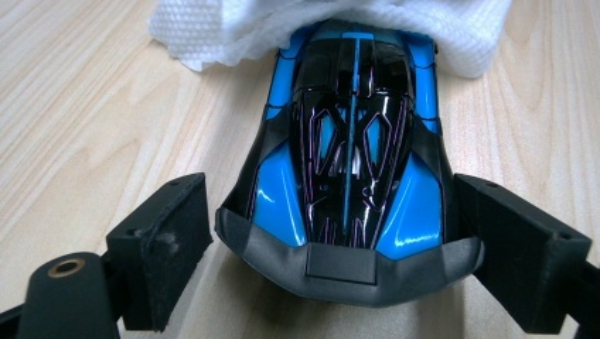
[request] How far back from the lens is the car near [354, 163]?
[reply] It's about 9.2 cm away.
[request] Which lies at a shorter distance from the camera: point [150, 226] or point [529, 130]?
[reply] Point [150, 226] is nearer.
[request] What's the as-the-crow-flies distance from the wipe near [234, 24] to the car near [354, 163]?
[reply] It comes to 8.4 cm.
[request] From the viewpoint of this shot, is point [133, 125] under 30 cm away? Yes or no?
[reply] Yes.
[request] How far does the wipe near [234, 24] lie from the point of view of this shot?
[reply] Depth: 13.1 cm.
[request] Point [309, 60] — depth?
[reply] Approximately 10.0 cm.
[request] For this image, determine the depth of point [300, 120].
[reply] Close to 9.0 cm.
